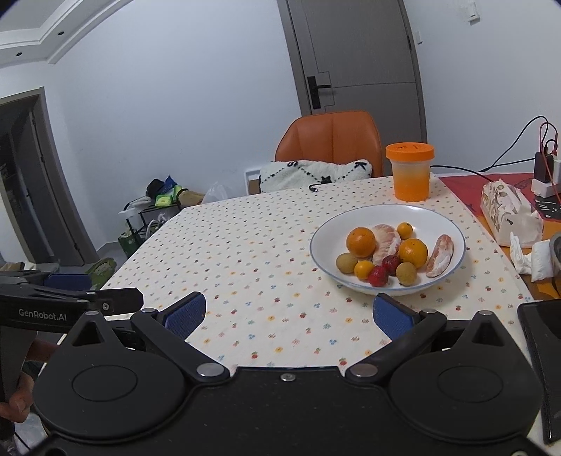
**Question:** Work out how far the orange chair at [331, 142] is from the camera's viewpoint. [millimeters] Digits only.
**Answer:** 1053

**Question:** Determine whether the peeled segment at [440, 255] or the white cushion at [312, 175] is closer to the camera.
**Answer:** peeled segment

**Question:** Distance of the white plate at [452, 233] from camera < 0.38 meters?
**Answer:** yes

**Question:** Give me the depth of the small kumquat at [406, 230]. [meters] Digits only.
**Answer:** 0.353

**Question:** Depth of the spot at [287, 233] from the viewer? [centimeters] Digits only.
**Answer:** 46.7

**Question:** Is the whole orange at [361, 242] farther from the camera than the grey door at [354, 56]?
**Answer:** no

